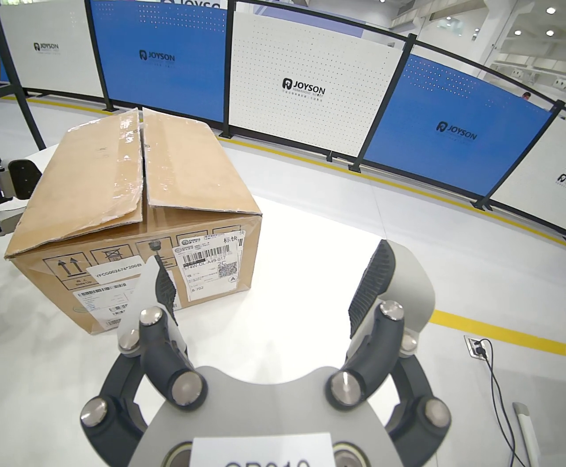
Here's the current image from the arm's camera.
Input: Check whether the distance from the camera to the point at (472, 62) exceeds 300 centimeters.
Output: nope
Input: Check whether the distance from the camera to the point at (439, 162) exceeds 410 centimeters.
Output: nope
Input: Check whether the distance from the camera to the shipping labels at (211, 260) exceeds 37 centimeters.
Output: nope
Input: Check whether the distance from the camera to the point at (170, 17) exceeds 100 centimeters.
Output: yep
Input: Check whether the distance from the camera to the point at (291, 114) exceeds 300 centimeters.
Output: nope
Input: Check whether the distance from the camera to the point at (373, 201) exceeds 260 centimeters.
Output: nope
